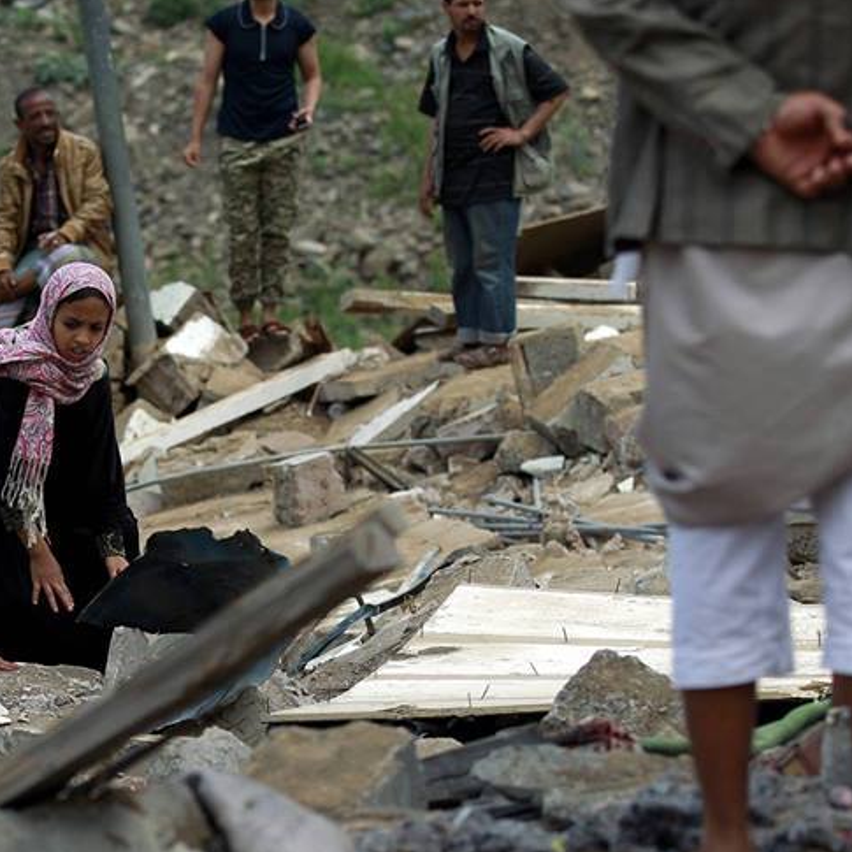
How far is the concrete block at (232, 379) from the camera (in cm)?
1371.9
